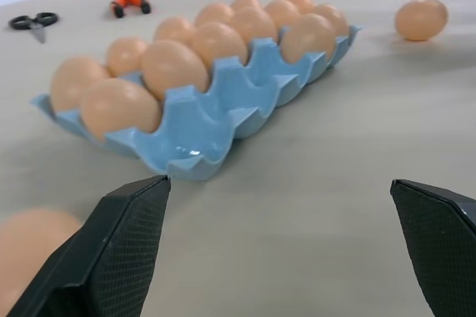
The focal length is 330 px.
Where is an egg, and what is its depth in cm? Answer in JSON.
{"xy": [79, 71], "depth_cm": 20.3}
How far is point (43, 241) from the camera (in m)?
0.118
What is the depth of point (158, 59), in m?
0.207
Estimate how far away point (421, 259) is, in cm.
8.5
